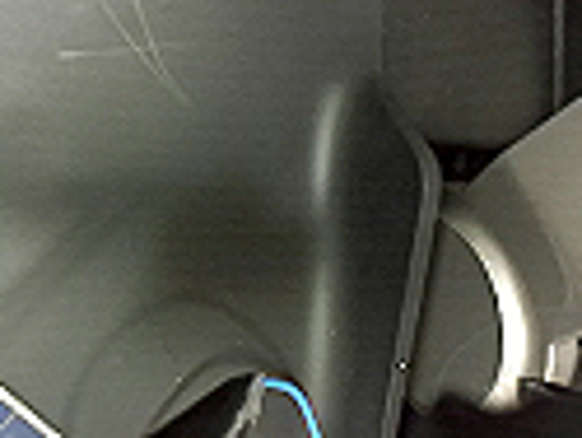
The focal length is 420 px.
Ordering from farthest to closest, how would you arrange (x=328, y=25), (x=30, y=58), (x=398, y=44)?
(x=398, y=44), (x=328, y=25), (x=30, y=58)

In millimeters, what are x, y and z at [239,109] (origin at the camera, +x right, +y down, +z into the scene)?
(-22, -47, 184)

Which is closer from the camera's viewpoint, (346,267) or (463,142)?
(346,267)

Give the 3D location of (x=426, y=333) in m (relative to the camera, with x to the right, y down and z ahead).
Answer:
(0.068, 0.057, 0.206)

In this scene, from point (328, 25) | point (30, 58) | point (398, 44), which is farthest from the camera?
point (398, 44)

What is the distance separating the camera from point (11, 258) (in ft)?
0.510

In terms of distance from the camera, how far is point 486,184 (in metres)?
0.177

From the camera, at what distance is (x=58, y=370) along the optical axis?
167 millimetres

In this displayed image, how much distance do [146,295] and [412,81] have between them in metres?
0.192

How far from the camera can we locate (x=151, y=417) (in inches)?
7.33

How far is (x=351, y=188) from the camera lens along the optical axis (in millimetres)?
200

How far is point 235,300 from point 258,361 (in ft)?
0.113

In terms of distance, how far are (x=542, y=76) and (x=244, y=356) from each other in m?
0.284

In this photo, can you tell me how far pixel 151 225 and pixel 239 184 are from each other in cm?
4.2

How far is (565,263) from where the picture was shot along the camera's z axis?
153 millimetres

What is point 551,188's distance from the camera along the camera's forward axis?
0.510 feet

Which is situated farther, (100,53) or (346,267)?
(346,267)

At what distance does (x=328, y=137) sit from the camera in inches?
7.86

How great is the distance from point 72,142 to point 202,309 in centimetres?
8.7

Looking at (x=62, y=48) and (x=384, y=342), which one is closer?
(x=62, y=48)

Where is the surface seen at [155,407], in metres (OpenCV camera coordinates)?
(-0.060, 0.085, 0.187)

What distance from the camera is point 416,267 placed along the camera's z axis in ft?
0.618

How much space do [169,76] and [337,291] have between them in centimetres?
12.4
